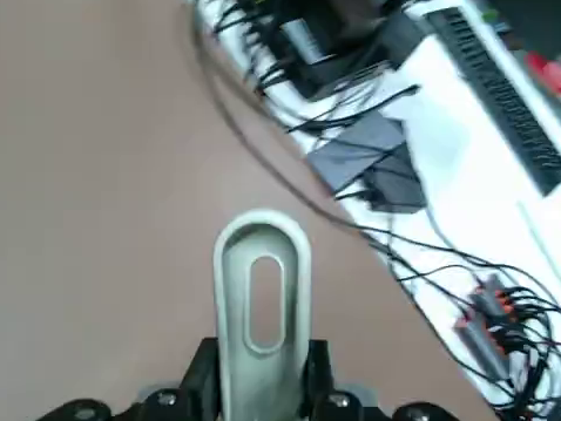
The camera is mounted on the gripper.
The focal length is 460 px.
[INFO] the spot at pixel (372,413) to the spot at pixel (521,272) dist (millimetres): 764
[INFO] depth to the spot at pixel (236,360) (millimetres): 148
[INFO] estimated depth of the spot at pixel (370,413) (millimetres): 110
